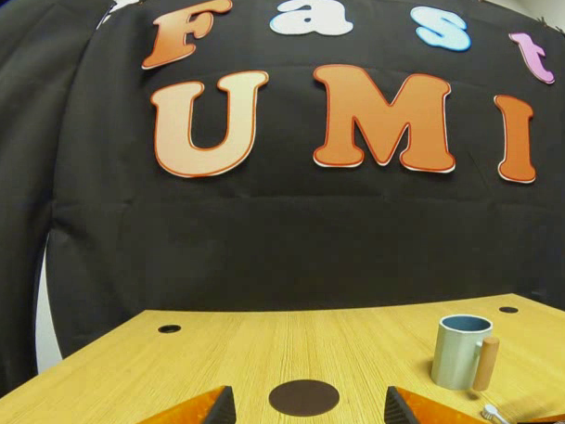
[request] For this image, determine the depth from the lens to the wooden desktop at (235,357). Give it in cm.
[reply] 45.6 centimetres
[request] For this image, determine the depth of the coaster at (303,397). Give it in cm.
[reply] 32.2 centimetres
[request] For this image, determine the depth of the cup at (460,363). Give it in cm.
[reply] 29.0 centimetres
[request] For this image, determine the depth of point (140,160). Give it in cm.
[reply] 72.0 centimetres
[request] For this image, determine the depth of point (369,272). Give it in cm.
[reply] 69.8 centimetres
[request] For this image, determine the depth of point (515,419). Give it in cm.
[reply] 18.1 centimetres
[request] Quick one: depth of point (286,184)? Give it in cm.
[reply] 70.9 centimetres
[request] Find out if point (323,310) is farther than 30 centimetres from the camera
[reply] yes
